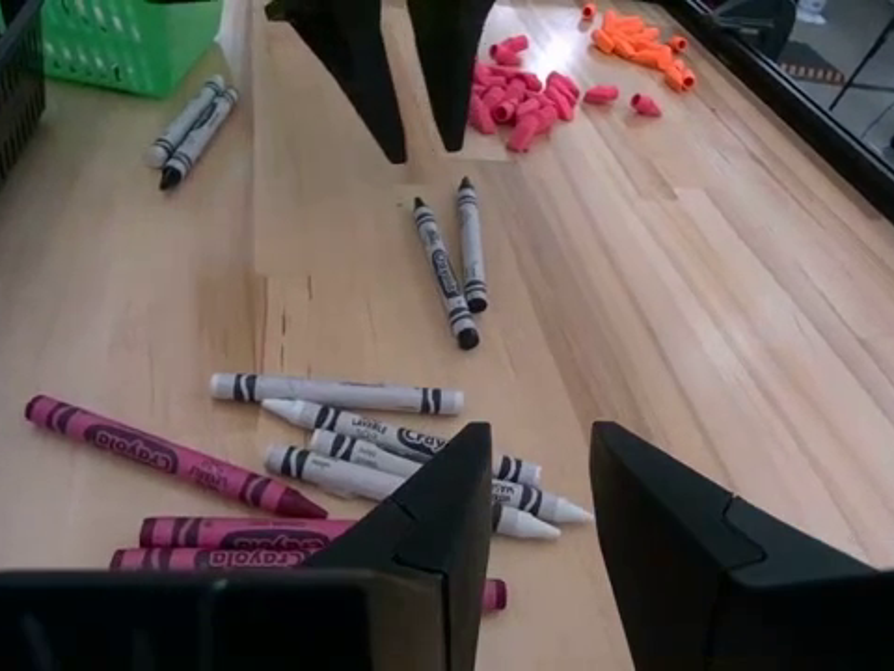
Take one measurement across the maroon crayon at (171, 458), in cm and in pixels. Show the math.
Real span ≈ 9.2 cm
Opposite edges: (27, 404), (325, 516)
Span in pixels = √((325 - 27)² + (516 - 404)²) = 318 px
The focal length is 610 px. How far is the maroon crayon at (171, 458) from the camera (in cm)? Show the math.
Distance = focal length · real span / span in pixels = 610 · 9.2 / 318 = 17.6 cm
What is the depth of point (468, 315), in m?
0.236
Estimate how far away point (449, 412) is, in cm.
20.7
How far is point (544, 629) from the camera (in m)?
0.168
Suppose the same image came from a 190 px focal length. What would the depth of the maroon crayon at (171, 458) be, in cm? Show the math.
Distance = focal length · real span / span in pixels = 190 · 9.2 / 318 = 5.5 cm
